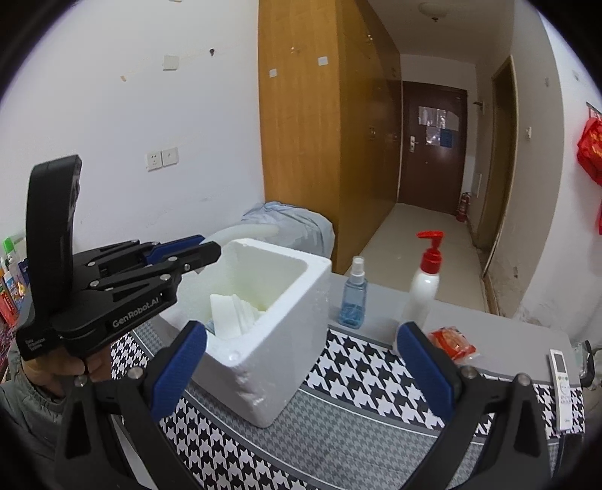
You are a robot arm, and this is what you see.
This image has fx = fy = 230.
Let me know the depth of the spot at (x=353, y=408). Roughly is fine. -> 25cm
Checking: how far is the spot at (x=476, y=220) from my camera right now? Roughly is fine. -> 220cm
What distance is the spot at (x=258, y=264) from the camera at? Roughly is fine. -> 32cm
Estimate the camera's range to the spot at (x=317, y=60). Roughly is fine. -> 99cm
